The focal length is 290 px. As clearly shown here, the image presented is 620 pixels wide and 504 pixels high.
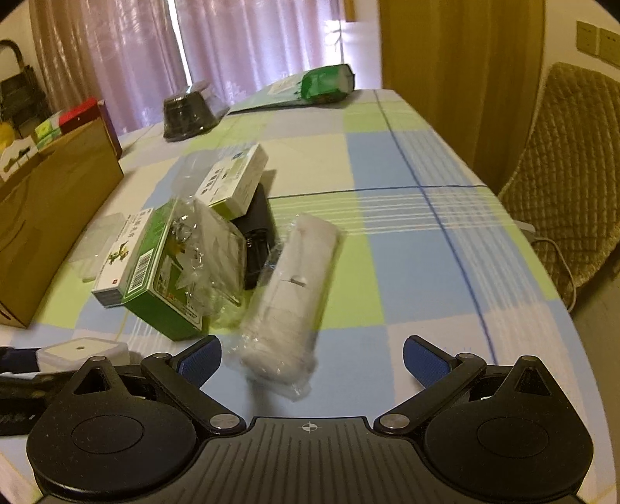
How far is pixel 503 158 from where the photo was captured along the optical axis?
2.364ft

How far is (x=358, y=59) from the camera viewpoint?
1.090m

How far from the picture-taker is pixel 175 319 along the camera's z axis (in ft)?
0.603

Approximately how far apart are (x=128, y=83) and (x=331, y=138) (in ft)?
4.999

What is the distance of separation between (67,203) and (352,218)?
39.3 cm

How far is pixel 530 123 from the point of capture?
61.0 centimetres

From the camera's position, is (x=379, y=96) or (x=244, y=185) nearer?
(x=244, y=185)

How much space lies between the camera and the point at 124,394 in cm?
5.9

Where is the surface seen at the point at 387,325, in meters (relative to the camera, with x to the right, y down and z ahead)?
(0.055, 0.040, 0.195)

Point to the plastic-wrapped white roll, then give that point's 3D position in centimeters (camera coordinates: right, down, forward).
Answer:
[291,291], at (-1.2, 1.5, 19.6)

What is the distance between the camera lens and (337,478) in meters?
0.041

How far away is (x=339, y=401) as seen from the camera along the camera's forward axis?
162 millimetres

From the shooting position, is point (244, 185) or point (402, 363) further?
point (244, 185)

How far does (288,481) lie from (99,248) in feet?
1.242

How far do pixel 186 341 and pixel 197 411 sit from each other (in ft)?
0.517

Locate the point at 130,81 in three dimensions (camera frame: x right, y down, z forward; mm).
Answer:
(-994, -1040, 1138)

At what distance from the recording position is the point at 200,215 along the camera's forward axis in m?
0.194

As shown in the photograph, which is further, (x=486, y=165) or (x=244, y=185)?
(x=486, y=165)
